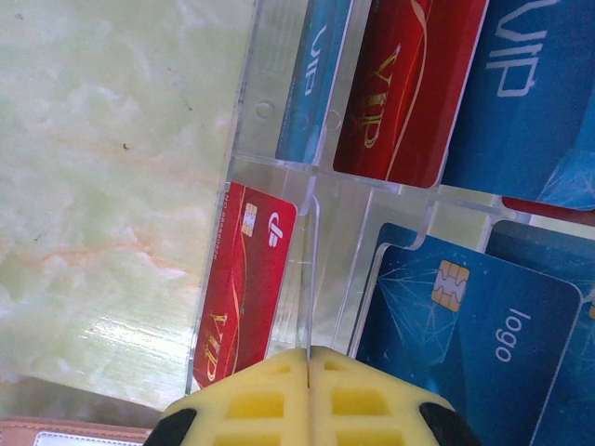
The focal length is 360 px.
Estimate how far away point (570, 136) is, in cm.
6.9
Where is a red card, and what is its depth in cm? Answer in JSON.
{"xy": [257, 222], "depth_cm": 12.3}
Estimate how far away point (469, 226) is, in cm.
8.9
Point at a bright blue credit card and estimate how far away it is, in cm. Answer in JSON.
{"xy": [466, 324], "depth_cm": 8.4}
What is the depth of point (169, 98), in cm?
14.3
